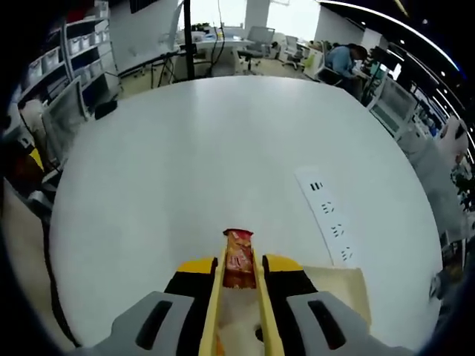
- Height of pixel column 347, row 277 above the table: 20 millimetres
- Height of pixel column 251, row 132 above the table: 0 millimetres
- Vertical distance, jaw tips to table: 68 millimetres
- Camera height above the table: 204 millimetres
